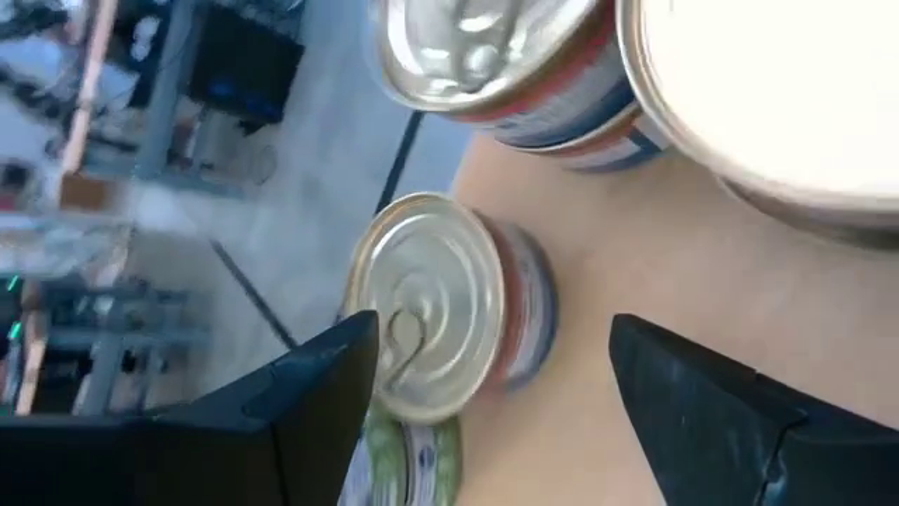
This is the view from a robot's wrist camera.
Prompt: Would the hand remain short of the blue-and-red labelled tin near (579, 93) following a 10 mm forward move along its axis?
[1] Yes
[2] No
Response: 1

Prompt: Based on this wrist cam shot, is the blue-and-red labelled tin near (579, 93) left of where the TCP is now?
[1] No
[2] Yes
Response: 1

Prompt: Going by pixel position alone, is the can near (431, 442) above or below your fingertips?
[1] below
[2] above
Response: 1

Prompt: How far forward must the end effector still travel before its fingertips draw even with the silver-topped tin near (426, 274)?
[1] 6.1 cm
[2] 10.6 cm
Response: 1

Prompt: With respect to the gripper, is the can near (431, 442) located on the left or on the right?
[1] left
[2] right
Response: 1

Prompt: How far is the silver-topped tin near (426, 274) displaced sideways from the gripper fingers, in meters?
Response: left: 0.020 m

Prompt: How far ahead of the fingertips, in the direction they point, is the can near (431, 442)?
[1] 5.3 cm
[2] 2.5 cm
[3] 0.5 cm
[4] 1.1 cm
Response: 1

